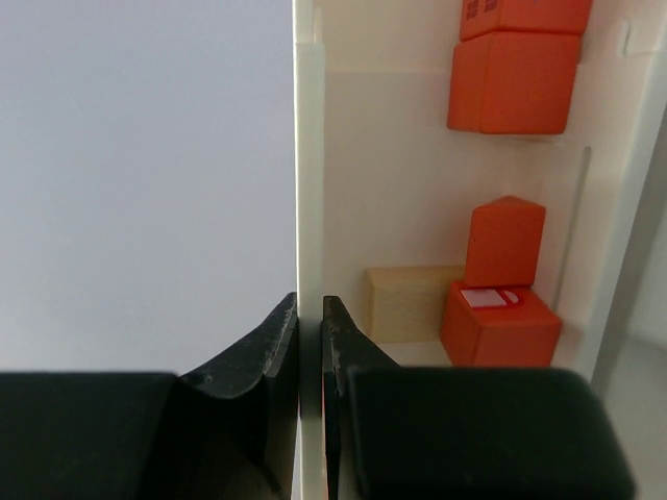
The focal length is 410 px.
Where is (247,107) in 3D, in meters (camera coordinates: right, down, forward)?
(-0.102, -0.185, 0.505)

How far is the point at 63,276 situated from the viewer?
0.518m

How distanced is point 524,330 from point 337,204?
8.9cm

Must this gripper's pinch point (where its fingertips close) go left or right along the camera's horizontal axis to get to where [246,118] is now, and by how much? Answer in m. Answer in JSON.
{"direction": "left", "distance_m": 0.098}

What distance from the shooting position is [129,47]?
1.552 feet

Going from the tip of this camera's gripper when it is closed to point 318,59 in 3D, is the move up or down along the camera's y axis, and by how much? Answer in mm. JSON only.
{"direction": "up", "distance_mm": 66}

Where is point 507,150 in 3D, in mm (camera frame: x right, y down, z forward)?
(78, -46, 177)

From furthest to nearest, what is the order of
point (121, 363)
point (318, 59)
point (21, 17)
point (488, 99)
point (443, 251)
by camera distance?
point (121, 363), point (21, 17), point (443, 251), point (488, 99), point (318, 59)

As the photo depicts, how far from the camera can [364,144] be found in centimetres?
16.6

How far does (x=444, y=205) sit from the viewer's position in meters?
0.181

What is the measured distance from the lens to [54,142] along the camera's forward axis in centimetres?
48.7

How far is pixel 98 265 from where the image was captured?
1.726 feet

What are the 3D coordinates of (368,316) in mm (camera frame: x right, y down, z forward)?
(18, 28, 192)

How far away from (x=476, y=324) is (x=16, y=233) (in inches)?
22.09

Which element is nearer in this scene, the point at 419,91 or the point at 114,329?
the point at 419,91

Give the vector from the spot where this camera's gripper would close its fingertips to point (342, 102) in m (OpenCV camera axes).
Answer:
(0.011, -0.077, 0.009)

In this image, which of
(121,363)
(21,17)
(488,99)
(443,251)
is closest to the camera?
(488,99)

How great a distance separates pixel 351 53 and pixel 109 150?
1.460 ft

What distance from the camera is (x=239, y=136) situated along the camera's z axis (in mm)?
511

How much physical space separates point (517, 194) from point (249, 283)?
0.430 meters

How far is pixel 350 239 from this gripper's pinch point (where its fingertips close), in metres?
0.041

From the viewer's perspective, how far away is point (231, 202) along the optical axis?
1.731ft

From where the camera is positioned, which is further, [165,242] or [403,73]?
[165,242]

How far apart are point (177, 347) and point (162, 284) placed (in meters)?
0.092

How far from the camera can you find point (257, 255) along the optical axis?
549mm

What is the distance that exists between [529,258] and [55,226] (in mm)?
547
